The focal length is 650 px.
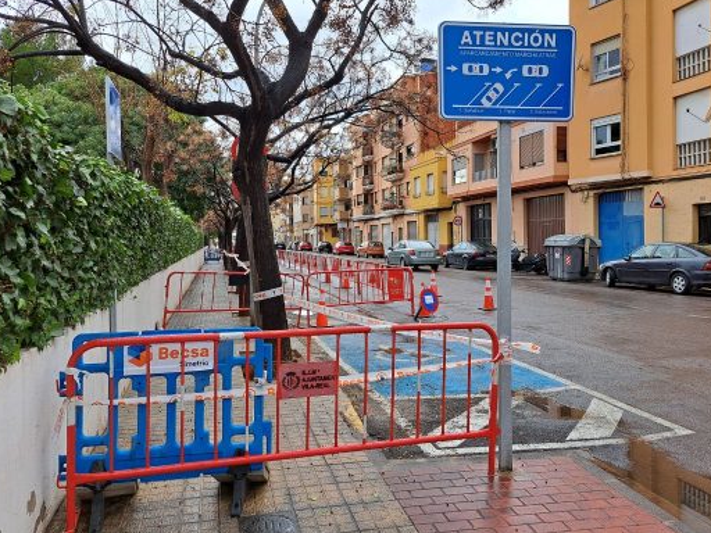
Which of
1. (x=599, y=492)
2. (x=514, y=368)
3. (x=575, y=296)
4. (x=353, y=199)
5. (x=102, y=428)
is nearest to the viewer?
(x=599, y=492)

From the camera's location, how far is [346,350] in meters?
10.3

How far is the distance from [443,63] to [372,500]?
303cm

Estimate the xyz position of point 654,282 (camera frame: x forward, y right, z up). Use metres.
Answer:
(19.16, 8.84, -0.47)

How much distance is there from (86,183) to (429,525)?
351cm

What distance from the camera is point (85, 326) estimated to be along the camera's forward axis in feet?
17.8

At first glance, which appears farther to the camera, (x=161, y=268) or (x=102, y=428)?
(x=161, y=268)

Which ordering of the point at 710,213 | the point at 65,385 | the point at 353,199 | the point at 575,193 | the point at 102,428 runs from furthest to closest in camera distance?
the point at 353,199 > the point at 575,193 > the point at 710,213 > the point at 102,428 > the point at 65,385

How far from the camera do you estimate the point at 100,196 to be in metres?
5.49

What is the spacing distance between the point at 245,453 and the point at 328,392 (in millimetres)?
676

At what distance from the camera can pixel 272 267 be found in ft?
29.3

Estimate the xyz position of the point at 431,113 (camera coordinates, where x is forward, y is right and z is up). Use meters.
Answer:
(14.02, 1.65, 3.34)

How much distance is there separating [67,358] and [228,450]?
1.39m

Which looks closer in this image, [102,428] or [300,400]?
[102,428]

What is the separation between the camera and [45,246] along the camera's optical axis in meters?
3.80

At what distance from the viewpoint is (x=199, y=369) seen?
4310mm

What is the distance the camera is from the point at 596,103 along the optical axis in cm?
2700

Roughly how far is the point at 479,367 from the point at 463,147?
3258 cm

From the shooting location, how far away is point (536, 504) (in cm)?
425

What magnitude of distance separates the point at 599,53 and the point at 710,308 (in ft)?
52.4

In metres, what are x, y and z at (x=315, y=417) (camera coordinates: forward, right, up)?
(6.26, -0.38, -1.44)

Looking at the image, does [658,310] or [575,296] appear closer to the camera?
[658,310]

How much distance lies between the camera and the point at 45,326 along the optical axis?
3860mm
